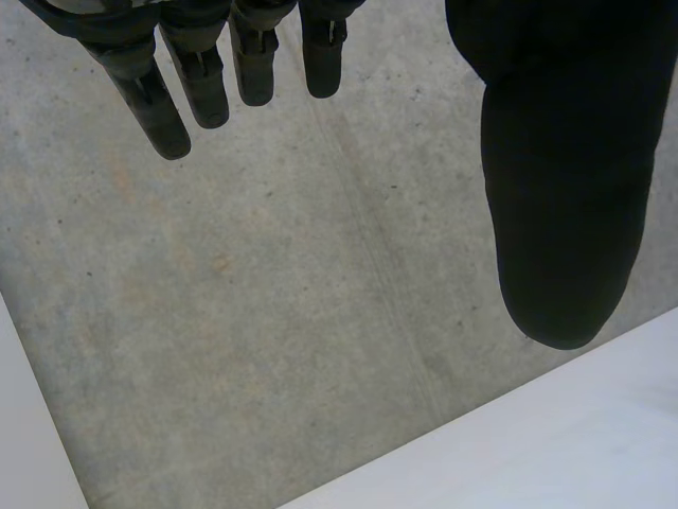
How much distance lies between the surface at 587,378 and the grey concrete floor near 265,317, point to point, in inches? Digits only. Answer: 22.0
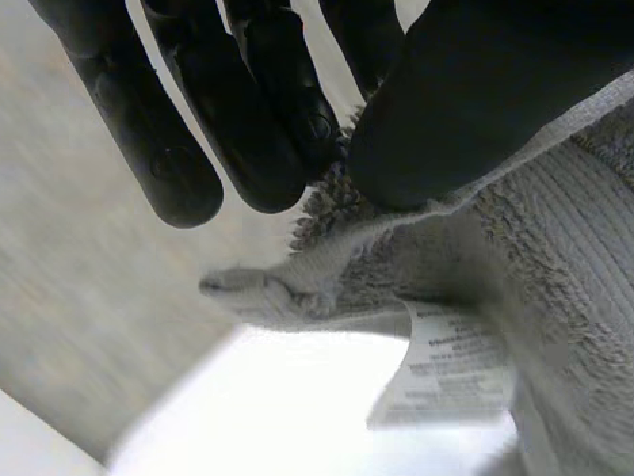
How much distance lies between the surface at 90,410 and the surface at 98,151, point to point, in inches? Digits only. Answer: 13.4
